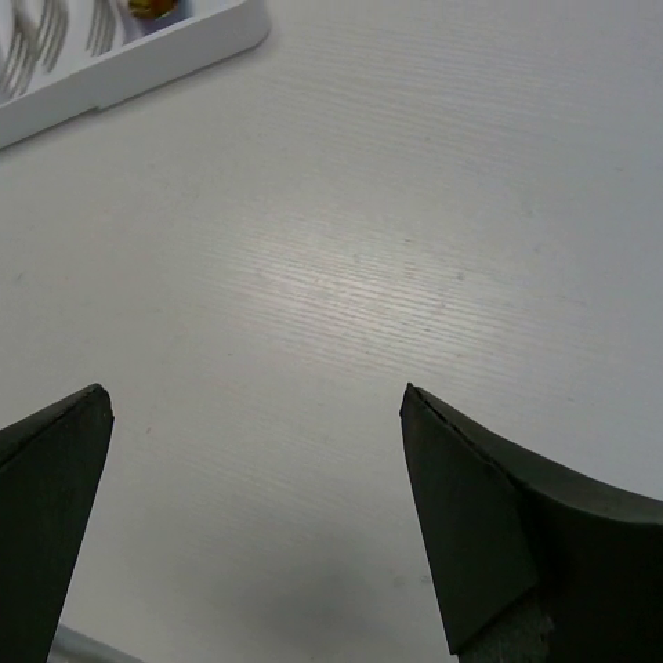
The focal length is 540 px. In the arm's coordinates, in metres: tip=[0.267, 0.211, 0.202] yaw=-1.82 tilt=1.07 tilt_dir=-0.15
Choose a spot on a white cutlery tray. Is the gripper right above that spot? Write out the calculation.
White cutlery tray: pixel (214, 28)
Going straight down, the gripper lands at: (321, 419)
Error right in the image ≈ -0.062 m
Error up in the image ≈ 0.246 m
Image right, in the arm's axes = (cos(yaw), sin(yaw)) = (cos(-1.82), sin(-1.82)) = (-0.247, -0.969)
Image up, in the arm's axes = (-sin(yaw), cos(yaw)) = (0.969, -0.247)
Move = error right · image right + error up · image up = -0.062 · (-0.247, -0.969) + 0.246 · (0.969, -0.247) = (0.254, -0.001) m
Target = tip + move = (0.267, 0.211) + (0.254, -0.001) = (0.521, 0.210) m
Distance to move = √(0.254² + (-0.001)²) = 0.254 m
Lined up (within 0.02 m)? 0.254 ≥ 0.02, so no
